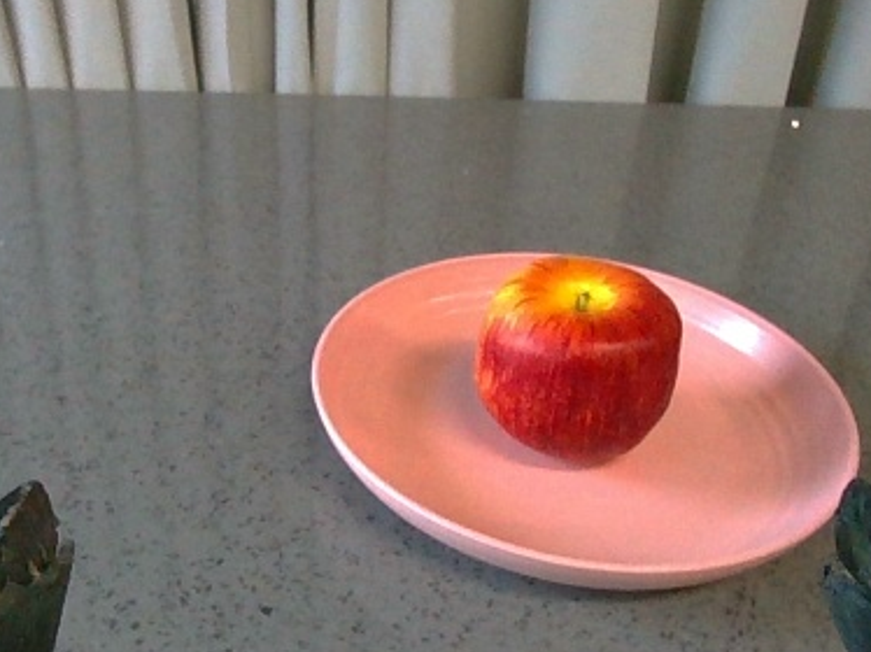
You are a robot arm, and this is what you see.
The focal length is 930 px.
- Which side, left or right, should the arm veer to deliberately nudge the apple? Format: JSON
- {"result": "right"}
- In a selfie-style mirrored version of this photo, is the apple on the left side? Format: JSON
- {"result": "yes"}
